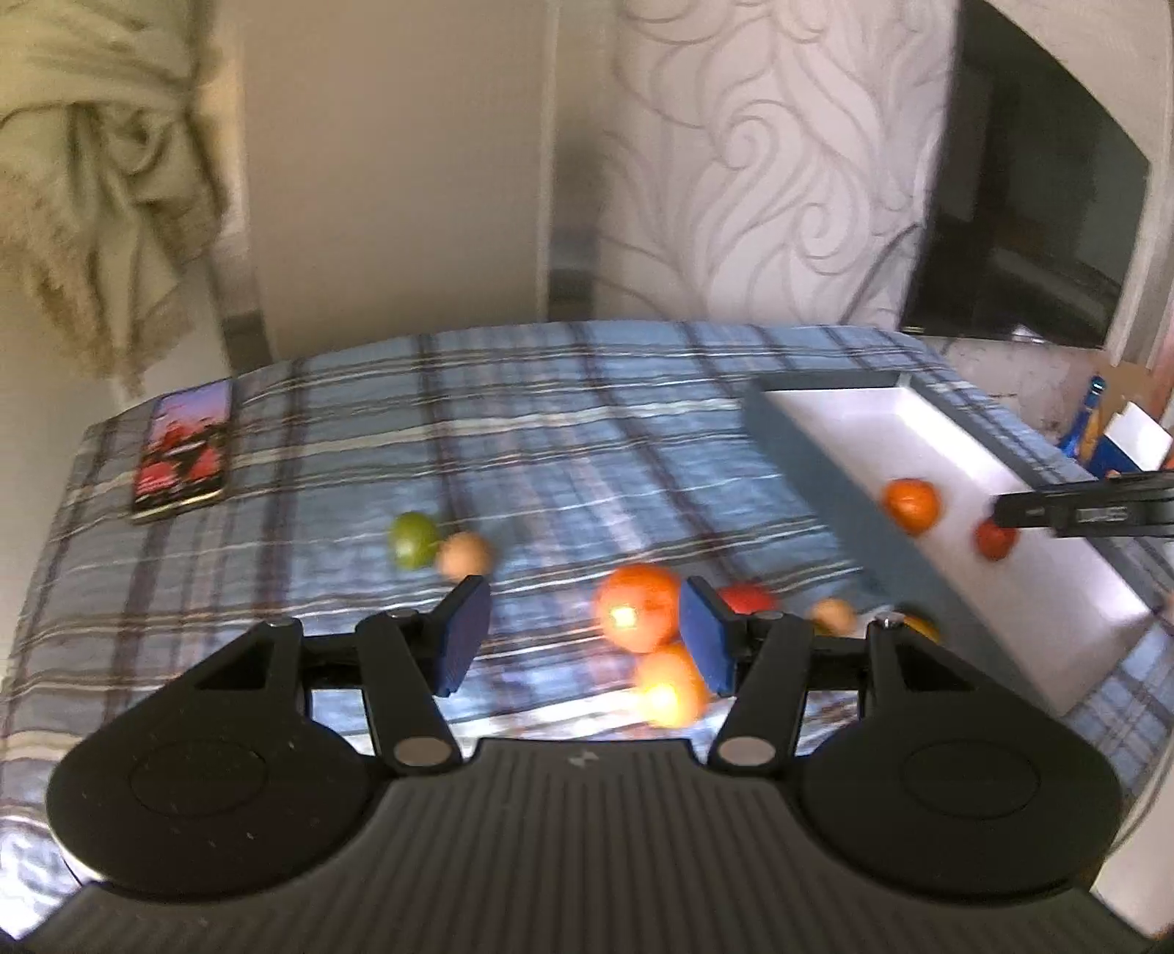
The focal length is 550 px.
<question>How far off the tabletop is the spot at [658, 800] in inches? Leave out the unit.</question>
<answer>5.6</answer>
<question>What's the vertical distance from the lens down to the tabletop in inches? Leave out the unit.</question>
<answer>8.0</answer>
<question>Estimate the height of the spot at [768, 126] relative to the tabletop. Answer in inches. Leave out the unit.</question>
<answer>8.4</answer>
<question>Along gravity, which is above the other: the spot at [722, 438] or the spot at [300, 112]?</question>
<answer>spot at [300, 112]</answer>
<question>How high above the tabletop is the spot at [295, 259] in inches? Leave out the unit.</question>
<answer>3.0</answer>
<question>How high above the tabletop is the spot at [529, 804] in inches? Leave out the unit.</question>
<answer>5.6</answer>
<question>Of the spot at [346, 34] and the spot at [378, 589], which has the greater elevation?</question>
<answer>spot at [346, 34]</answer>
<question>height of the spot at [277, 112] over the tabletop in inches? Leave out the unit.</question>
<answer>8.7</answer>
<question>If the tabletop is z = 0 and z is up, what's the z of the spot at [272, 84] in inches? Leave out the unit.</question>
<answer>9.8</answer>
